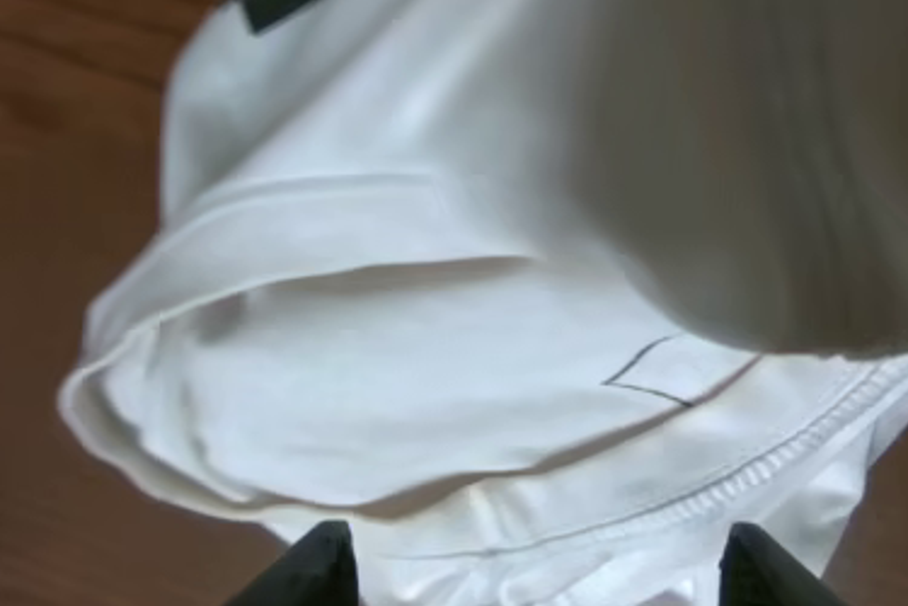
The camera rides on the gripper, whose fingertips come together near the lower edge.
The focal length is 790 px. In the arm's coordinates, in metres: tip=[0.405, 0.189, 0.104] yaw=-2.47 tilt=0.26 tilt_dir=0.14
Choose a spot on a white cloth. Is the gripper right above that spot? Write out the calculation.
White cloth: at (771, 105)
Spot straight below the gripper: (644, 308)
Error right in the picture ≈ 0.025 m
Error up in the picture ≈ 0.053 m
Picture right, in the arm's axes = (cos(yaw), sin(yaw)) = (cos(-2.47), sin(-2.47)) = (-0.783, -0.622)
Picture up, in the arm's axes = (-sin(yaw), cos(yaw)) = (0.622, -0.783)
Move = error right · picture right + error up · picture up = 0.025 · (-0.783, -0.622) + 0.053 · (0.622, -0.783) = (0.013, -0.057) m
New position = tip + move = (0.405, 0.189) + (0.013, -0.057) = (0.418, 0.132) m
Length of the move = √(0.013² + (-0.057)²) = 0.058 m
Lined up (within 0.02 m)? 0.058 ≥ 0.02, so no
